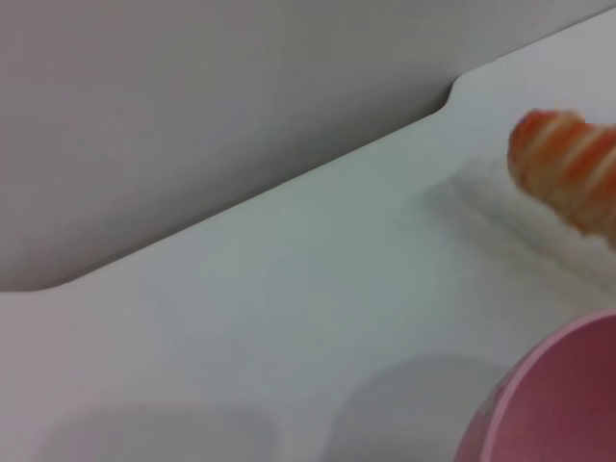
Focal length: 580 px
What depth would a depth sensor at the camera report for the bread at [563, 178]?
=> Around 12.6 in.
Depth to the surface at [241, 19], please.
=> Around 12.3 in.
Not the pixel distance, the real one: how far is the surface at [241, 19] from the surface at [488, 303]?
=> Around 8.3 in.
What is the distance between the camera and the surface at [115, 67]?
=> Around 11.2 in.
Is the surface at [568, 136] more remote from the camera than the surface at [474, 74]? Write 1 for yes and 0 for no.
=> 0
